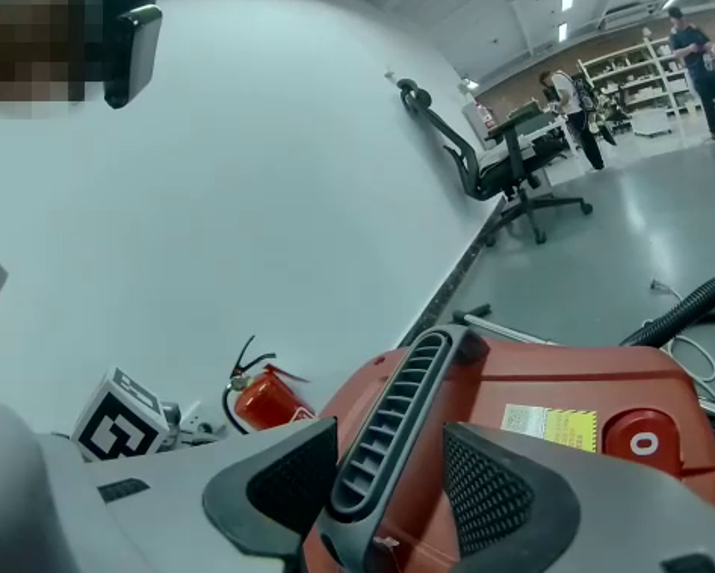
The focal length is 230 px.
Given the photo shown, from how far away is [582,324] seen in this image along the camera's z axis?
1.569ft

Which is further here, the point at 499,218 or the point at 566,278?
the point at 499,218

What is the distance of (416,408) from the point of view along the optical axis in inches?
3.76

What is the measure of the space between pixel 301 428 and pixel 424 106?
1540 mm

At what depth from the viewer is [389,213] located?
952mm

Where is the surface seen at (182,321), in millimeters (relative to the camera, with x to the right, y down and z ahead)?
(-430, 76, 493)

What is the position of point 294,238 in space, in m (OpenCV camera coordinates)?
(-0.197, -0.150, 0.702)

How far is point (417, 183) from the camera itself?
111.9 cm

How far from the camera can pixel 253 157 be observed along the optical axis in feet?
2.18

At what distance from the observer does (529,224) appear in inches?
48.86

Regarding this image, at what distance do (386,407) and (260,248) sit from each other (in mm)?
633

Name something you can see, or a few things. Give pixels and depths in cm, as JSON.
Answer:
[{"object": "black handle", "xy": [392, 404], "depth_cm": 10.3}]

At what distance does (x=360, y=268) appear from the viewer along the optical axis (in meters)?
0.82

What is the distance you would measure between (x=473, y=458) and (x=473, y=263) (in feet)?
4.54

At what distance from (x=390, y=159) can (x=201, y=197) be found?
2.714 ft

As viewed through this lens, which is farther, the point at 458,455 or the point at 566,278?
the point at 566,278

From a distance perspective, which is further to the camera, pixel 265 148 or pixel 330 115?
pixel 330 115

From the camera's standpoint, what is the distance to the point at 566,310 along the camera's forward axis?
561 millimetres
